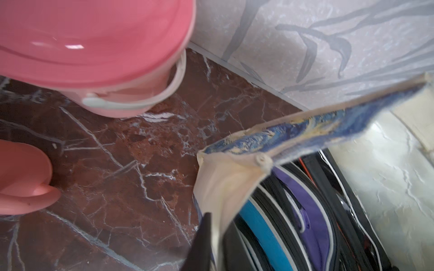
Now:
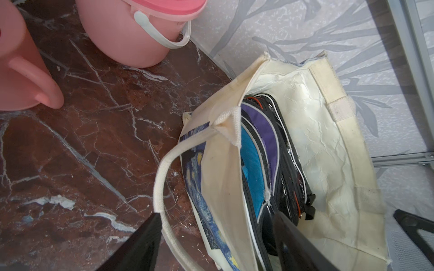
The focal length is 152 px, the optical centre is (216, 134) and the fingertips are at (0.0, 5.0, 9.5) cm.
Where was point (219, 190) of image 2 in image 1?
out of view
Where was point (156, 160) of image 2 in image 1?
[172, 218]
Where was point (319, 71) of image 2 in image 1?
[409, 107]
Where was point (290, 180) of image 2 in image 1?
[352, 256]
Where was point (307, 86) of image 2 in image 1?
[381, 123]
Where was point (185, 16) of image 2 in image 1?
[158, 68]
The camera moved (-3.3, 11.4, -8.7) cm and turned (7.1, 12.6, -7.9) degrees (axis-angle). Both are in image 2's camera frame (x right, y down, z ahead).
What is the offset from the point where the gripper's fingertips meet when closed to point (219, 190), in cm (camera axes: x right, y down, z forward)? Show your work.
Match in image 1: out of view, so can't triangulate
Depth by eye ≈ 15.1 cm
Right of the camera ≈ 0.4 cm
Down from the camera ≈ 5.2 cm
Offset = (right, down, depth) − fingertips = (0.4, 5.2, 15.1) − (0.0, 5.0, 9.5) = (0.4, 0.2, 5.6) cm
Between the fingers? no
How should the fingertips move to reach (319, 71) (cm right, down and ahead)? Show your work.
Match in image 1: (409, 107)
Lens distortion: small
Without the rotation = (409, 107) rotated by (-7.1, -12.6, 7.9) degrees = (340, 149)
Parallax in y = 149 − 71 = 78 px
Pixels from centre = 149 − 134 = 15 px
Depth = (focal length × move down − pixels from centre × move ahead) ÷ parallax = (152 × 11.4 − 15 × (-8.7)) ÷ 78 = (1732.8 − (-130.5)) ÷ 78 = 1863.3 ÷ 78 = 23.9 cm
Right of the camera ≈ 16.3 cm
Down from the camera ≈ -9.2 cm
Offset = (right, down, depth) − fingertips = (16.3, -9.2, 23.9) − (0.0, 5.0, 9.5) = (16.3, -14.2, 14.4) cm
Between the fingers? no
